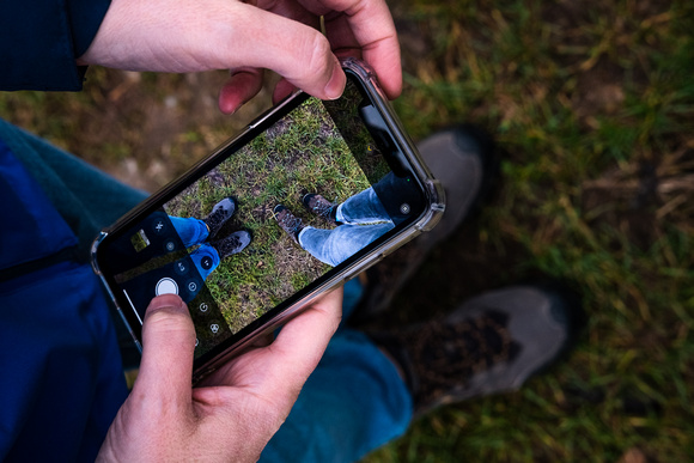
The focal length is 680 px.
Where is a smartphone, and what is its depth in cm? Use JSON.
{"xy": [272, 219], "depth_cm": 29.9}
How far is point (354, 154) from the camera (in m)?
0.292
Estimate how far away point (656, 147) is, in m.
0.438
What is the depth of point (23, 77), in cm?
26.1
